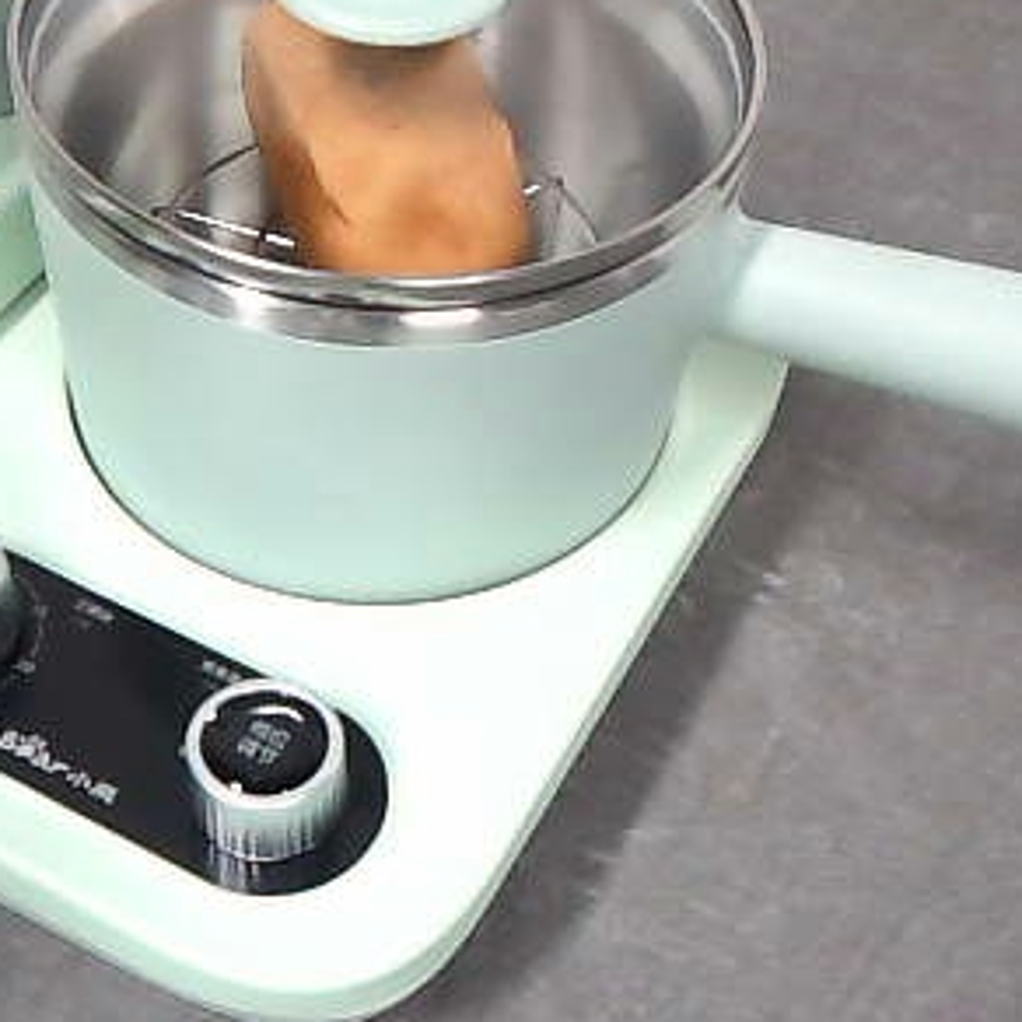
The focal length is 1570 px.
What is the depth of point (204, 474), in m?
0.341
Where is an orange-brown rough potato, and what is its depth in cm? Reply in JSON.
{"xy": [386, 145], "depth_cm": 33.3}
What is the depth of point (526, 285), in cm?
29.2
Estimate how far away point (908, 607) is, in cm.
43.7
